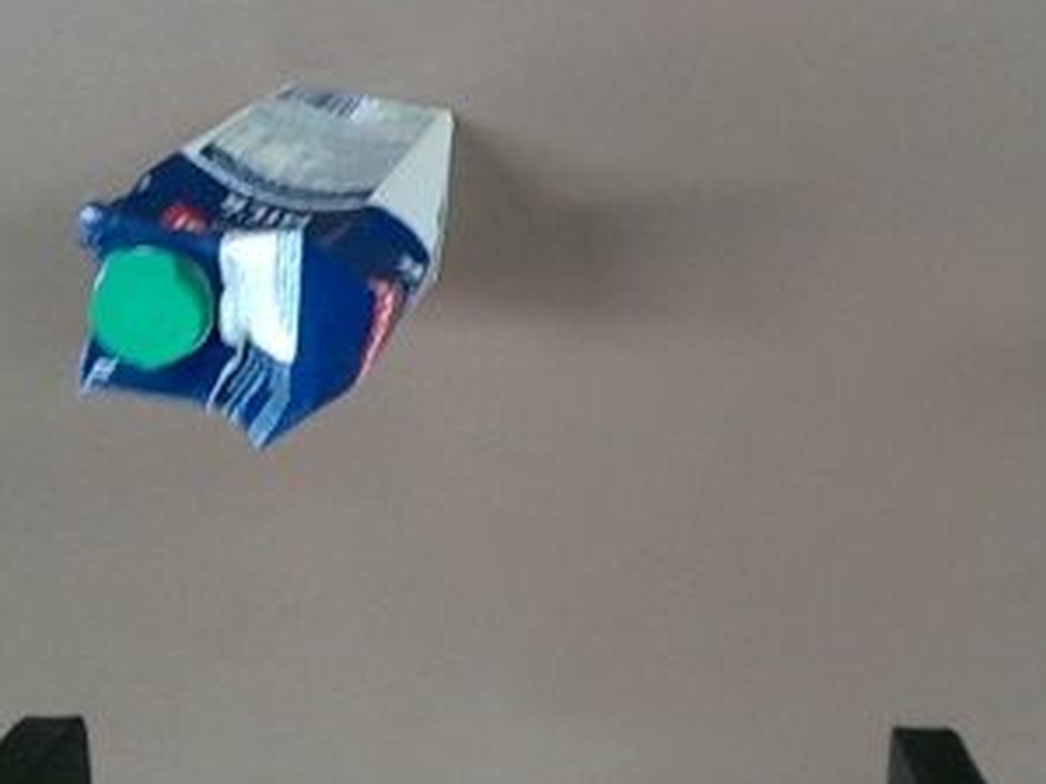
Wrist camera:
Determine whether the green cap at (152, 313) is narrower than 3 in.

Yes

